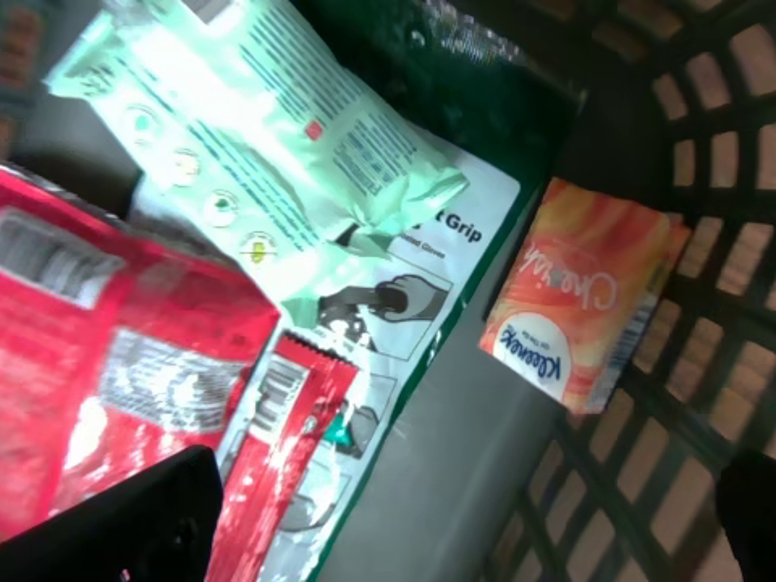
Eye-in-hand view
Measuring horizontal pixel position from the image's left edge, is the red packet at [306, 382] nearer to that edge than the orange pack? Yes.
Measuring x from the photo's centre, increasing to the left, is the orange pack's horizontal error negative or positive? Negative.
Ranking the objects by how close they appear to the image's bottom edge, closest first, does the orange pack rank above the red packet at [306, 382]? No.
